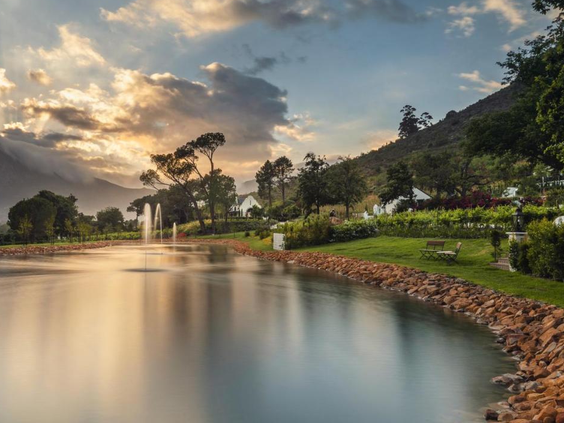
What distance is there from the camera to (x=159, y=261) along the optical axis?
27.4m

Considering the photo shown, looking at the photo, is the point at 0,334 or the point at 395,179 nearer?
the point at 0,334

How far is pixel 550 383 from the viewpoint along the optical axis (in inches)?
254

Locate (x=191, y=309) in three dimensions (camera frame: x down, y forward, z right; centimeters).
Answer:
(293, 1242, -271)

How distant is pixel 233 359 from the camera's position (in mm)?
7943

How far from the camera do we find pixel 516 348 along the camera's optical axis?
28.6 ft

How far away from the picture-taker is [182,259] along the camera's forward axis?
2925cm

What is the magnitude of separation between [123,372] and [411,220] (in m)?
28.4

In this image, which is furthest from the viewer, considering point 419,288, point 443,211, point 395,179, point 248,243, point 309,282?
point 395,179

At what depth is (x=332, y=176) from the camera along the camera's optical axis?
4306cm

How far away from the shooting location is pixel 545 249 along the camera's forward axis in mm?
14088

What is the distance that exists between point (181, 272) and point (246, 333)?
489 inches

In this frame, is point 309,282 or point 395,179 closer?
point 309,282

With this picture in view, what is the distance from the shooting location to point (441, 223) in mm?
31018

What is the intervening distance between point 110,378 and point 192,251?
3072 centimetres

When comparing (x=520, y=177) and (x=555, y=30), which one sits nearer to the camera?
(x=555, y=30)

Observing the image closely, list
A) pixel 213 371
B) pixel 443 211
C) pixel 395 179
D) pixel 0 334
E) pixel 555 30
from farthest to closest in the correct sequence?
pixel 395 179, pixel 443 211, pixel 555 30, pixel 0 334, pixel 213 371

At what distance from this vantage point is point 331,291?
16.1 metres

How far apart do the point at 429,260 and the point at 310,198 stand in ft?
66.1

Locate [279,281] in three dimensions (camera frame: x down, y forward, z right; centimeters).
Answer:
(311, 1882, -15)

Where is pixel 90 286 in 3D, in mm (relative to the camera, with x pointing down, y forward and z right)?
(3077, 16740, -7859)

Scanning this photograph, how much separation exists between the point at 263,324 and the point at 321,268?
1322 centimetres

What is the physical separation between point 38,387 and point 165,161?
62601 mm
